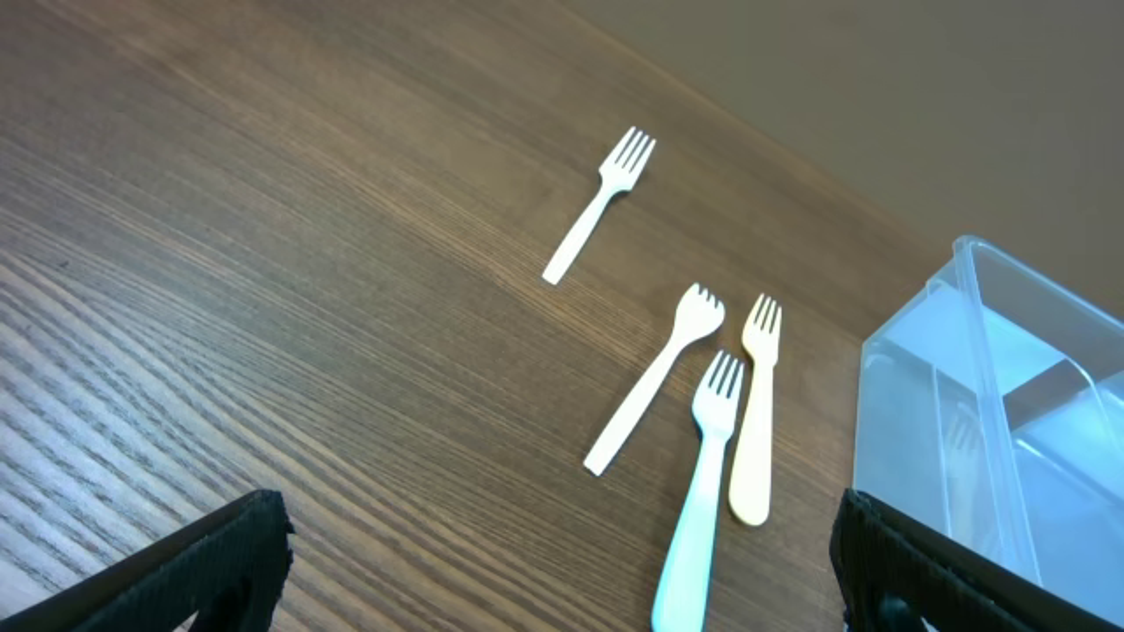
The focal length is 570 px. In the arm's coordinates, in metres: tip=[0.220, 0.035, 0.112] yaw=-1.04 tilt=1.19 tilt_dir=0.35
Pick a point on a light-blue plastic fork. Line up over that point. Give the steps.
Light-blue plastic fork: at (685, 580)
Spot straight below the gripper: below the picture
Gap right in the picture ≈ 0.111 m
Gap up in the picture ≈ 0.032 m
Picture right, in the arm's axes = (cos(yaw), sin(yaw)) = (cos(-1.04), sin(-1.04)) = (0.506, -0.862)
Picture up, in the arm's axes = (-sin(yaw), cos(yaw)) = (0.862, 0.506)
Move = gap right × picture right + gap up × picture up = 0.111 × (0.506, -0.862) + 0.032 × (0.862, 0.506) = (0.084, -0.079) m
Target = tip + move = (0.220, 0.035) + (0.084, -0.079) = (0.304, -0.044) m
Distance to move = √(0.084² + (-0.079)²) = 0.115 m
Lined up before moving (within 0.02 m)? 0.115 ≥ 0.02, so no
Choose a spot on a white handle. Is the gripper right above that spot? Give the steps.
White handle: at (750, 474)
Spot straight below the gripper: below the picture
Gap right in the picture ≈ 0.158 m
Gap up in the picture ≈ 0.087 m
Picture right, in the arm's axes = (cos(yaw), sin(yaw)) = (cos(-1.04), sin(-1.04)) = (0.506, -0.862)
Picture up, in the arm's axes = (-sin(yaw), cos(yaw)) = (0.862, 0.506)
Move = gap right × picture right + gap up × picture up = 0.158 × (0.506, -0.862) + 0.087 × (0.862, 0.506) = (0.155, -0.092) m
Target = tip + move = (0.220, 0.035) + (0.155, -0.092) = (0.375, -0.057) m
Distance to move = √(0.155² + (-0.092)²) = 0.180 m
Lined up (within 0.02 m)? 0.180 ≥ 0.02, so no
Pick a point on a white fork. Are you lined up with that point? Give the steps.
White fork: at (622, 167)
Spot straight below the gripper: below the picture
Gap right in the picture ≈ 0.102 m
Gap up in the picture ≈ 0.314 m
Picture right, in the arm's axes = (cos(yaw), sin(yaw)) = (cos(-1.04), sin(-1.04)) = (0.506, -0.862)
Picture up, in the arm's axes = (-sin(yaw), cos(yaw)) = (0.862, 0.506)
Move = gap right × picture right + gap up × picture up = 0.102 × (0.506, -0.862) + 0.314 × (0.862, 0.506) = (0.322, 0.071) m
Target = tip + move = (0.220, 0.035) + (0.322, 0.071) = (0.542, 0.106) m
Distance to move = √(0.322² + 0.071²) = 0.330 m
Lined up (within 0.02 m)? 0.330 ≥ 0.02, so no
